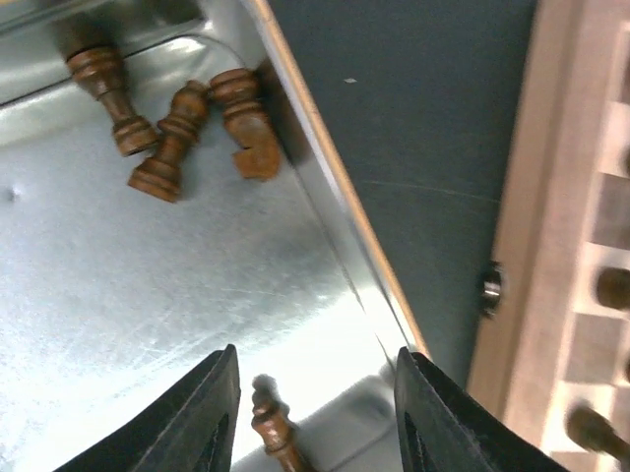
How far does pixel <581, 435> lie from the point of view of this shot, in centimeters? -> About 16.4 centimeters from the camera.
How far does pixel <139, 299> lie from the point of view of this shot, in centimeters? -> About 14.4 centimeters from the camera.
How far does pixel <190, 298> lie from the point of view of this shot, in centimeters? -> About 14.9 centimeters from the camera.
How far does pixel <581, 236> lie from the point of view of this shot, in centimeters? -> About 16.3 centimeters from the camera.
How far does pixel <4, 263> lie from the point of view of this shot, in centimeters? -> About 13.3 centimeters from the camera.
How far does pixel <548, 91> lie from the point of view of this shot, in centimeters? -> About 16.5 centimeters from the camera.
